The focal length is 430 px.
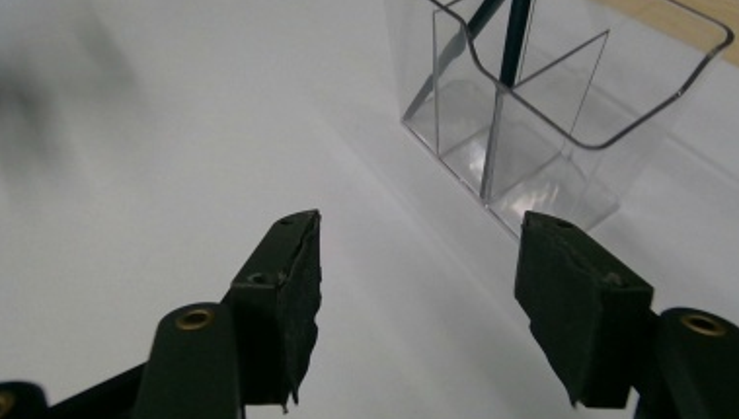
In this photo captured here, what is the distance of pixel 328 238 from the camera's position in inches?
9.32

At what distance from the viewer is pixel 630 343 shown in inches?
2.74

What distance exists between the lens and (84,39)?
1.264 feet

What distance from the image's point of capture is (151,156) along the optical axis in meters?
0.295

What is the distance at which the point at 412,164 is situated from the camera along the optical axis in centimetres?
25.3

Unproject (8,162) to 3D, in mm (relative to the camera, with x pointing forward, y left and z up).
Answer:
(316, 266, 35)

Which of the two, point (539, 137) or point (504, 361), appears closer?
point (539, 137)

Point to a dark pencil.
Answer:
(517, 22)

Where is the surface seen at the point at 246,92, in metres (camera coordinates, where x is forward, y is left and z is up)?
(0.312, 0.090, 0.086)

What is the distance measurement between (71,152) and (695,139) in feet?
1.344

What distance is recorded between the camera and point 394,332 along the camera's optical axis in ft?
0.667

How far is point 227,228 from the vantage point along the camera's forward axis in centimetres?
25.2

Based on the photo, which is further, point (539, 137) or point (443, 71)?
point (443, 71)

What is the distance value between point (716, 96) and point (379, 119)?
0.206 m

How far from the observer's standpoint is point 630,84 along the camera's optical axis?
0.594 ft

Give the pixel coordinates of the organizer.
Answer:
(550, 94)

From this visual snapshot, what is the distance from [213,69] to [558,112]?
0.257m

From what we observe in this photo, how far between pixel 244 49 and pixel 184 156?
0.354ft

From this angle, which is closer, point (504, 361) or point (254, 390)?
point (254, 390)
